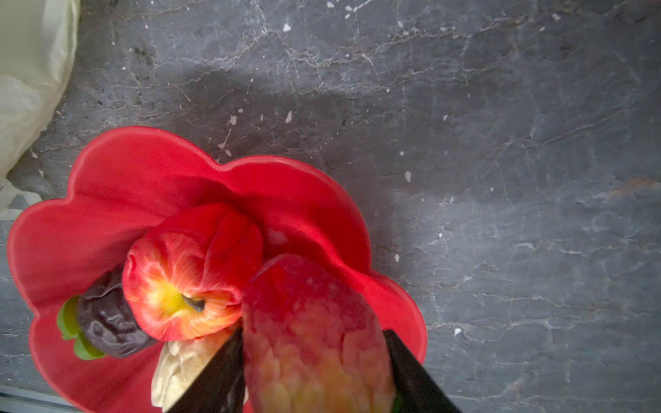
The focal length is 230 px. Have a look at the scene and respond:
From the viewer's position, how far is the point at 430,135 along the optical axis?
145mm

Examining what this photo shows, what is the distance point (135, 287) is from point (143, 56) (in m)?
0.131

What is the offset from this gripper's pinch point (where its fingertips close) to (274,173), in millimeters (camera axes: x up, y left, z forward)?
(65, 20, 20)

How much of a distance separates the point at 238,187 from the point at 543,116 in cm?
18.2

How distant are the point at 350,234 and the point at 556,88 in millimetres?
142

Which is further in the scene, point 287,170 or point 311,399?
point 287,170

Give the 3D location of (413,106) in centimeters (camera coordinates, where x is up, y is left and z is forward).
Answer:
(5.7, -5.9, 14.1)

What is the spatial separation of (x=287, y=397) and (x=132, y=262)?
0.320 ft

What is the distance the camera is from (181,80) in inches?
5.78

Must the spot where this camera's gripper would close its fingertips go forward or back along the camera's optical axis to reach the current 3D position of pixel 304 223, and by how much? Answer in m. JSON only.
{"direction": "forward", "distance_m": 0.048}

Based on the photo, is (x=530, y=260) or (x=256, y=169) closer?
(x=256, y=169)

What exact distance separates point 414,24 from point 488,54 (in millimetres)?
45

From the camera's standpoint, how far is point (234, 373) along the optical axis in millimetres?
75

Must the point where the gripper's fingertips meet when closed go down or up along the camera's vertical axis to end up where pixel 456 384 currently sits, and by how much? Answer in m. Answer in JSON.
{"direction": "down", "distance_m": 0.094}

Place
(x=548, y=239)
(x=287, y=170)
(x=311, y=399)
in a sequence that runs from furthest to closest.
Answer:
1. (x=548, y=239)
2. (x=287, y=170)
3. (x=311, y=399)

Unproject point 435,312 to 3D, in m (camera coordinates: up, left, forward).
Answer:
(-0.078, -0.093, 0.181)

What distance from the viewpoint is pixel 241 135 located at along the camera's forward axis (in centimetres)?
15.4

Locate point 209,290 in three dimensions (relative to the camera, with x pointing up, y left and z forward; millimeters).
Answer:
(-38, 51, 111)

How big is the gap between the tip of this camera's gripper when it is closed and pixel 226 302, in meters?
0.049

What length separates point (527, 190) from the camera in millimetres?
149

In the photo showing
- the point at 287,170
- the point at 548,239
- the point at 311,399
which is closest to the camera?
the point at 311,399

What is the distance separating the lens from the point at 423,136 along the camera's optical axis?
0.145 meters

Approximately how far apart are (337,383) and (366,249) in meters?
0.062

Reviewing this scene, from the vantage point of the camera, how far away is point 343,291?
0.277 ft

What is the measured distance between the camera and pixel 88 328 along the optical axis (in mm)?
132

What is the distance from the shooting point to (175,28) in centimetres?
13.9
